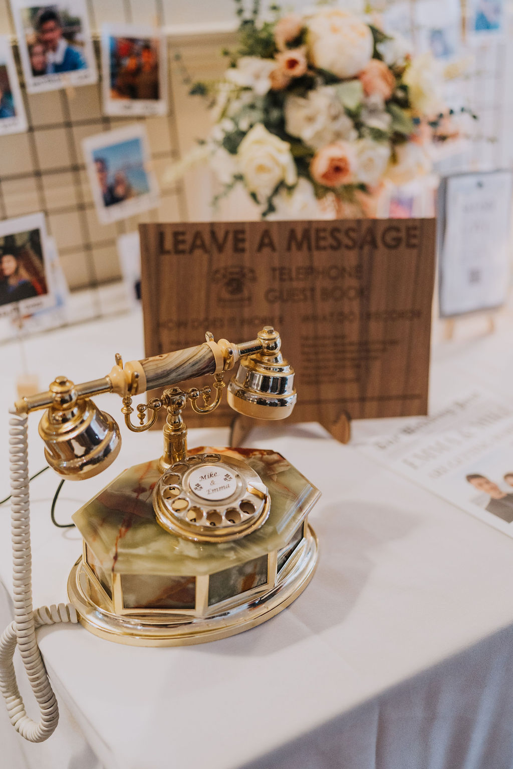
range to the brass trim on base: 700 mm
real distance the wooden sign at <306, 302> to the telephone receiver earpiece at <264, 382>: 221 mm
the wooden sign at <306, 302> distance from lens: 936 mm
